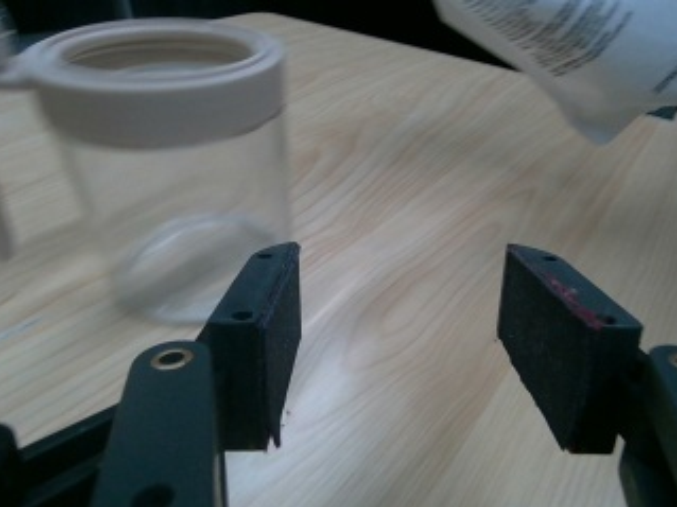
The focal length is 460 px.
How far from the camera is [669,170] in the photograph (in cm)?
30.0

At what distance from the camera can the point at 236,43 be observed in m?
0.17

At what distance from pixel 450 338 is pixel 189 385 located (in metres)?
0.13

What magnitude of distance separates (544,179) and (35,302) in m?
0.28

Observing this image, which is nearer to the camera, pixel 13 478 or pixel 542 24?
pixel 13 478

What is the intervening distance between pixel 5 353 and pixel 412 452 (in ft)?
0.49

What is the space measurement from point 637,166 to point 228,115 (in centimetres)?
28.9

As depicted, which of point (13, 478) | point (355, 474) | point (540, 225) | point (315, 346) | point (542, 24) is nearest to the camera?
point (13, 478)

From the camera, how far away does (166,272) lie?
6.59 inches

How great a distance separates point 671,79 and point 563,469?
6.93 inches

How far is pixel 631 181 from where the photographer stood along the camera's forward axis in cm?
28.8

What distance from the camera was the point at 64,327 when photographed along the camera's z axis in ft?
0.59

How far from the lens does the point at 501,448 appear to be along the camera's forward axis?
14.4 cm

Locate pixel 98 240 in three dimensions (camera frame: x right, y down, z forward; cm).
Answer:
(-8.7, -0.5, 17.1)

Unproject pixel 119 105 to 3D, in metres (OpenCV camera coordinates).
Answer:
(-0.059, -0.040, 0.126)

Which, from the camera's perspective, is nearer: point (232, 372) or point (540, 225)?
point (232, 372)

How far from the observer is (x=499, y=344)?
0.18 metres

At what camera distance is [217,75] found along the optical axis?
13.3 centimetres

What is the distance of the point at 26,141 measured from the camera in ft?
0.99

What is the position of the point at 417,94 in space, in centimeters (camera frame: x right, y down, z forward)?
(6.8, -13.8, 39.7)

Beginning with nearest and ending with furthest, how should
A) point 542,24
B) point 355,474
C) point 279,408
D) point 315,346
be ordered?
point 279,408, point 355,474, point 315,346, point 542,24

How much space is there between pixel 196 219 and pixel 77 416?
7.4 cm

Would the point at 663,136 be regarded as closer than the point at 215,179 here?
No
